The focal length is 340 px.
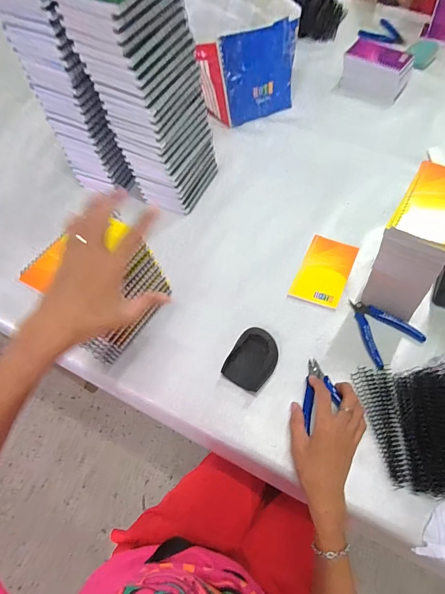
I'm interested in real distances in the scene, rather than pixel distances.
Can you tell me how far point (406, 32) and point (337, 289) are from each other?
2.406 feet

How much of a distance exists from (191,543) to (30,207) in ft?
2.342

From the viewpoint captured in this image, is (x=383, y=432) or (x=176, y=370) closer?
(x=383, y=432)

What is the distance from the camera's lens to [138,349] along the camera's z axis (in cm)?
51.7

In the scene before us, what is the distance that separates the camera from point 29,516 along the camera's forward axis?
1.052 m

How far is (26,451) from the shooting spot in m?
1.199

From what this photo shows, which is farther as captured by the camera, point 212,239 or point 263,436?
point 212,239

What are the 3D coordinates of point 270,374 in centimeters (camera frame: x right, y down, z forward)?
(7.1, 11.6, 46.1)

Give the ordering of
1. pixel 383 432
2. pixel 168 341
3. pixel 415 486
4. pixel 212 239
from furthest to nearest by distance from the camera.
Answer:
pixel 212 239
pixel 168 341
pixel 383 432
pixel 415 486

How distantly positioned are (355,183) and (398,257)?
0.292m

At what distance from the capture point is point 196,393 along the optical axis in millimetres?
460

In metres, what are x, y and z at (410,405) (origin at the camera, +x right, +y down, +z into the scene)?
(0.248, 0.144, 0.390)

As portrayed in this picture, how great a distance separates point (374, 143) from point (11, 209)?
0.724 m

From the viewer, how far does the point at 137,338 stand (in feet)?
1.730

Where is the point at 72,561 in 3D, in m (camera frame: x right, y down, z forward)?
(-0.454, 0.812, 0.955)

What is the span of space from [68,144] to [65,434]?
3.212 feet

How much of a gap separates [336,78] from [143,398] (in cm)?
77.7

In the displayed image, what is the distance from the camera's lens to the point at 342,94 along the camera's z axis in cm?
78.8

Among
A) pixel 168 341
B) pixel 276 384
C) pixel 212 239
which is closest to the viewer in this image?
pixel 276 384

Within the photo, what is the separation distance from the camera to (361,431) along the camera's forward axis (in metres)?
0.381

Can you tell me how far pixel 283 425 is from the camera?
41.7 cm

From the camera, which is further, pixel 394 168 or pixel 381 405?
pixel 394 168

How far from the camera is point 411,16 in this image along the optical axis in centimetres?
92.7
